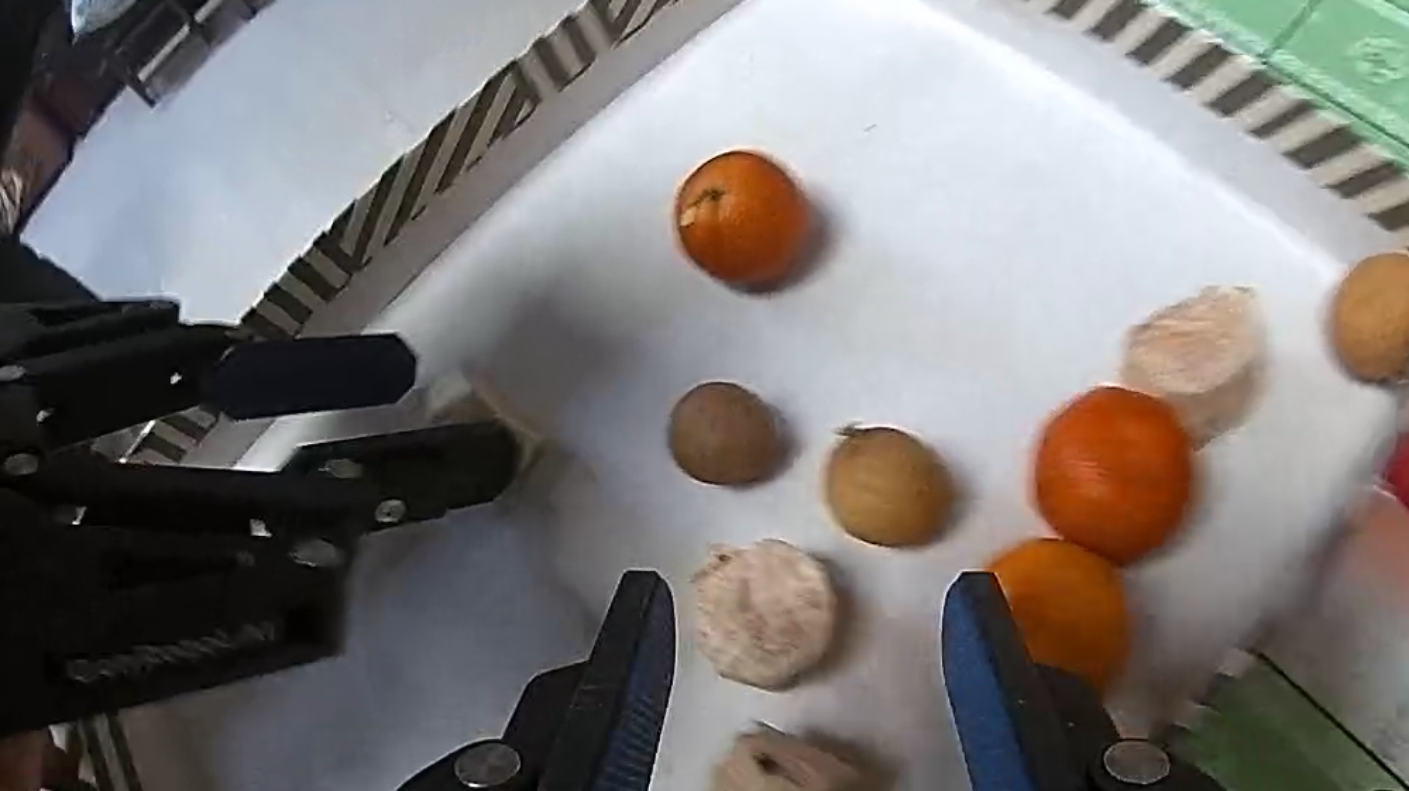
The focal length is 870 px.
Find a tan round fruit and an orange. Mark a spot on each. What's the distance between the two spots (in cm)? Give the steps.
Tan round fruit: pixel (885, 481), depth: about 16.3 cm
Orange: pixel (1112, 487), depth: about 14.7 cm
Difference across the image: about 3.9 cm
Depth difference = 16.3 - 14.7 = 1.6 cm
Total distance = sqrt(difference across the image^2 + depth difference^2) = sqrt(3.9^2 + 1.6^2) = 4.2 cm
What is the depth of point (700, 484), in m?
0.19
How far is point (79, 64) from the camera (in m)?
2.56
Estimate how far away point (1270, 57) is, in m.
0.22
